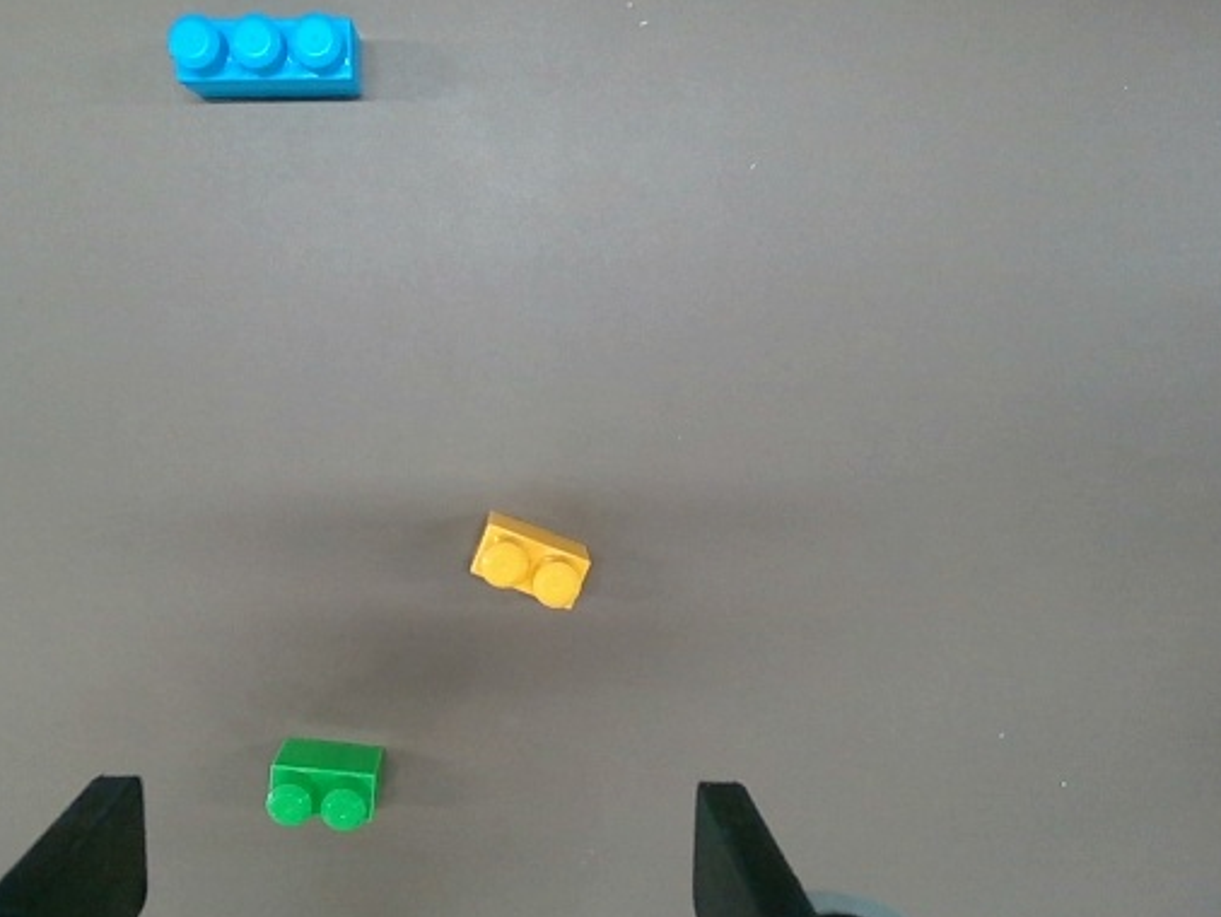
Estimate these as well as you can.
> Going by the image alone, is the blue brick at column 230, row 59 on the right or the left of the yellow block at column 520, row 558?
left
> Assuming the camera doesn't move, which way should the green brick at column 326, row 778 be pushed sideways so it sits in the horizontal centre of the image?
right
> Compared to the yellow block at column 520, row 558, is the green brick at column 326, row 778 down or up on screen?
down
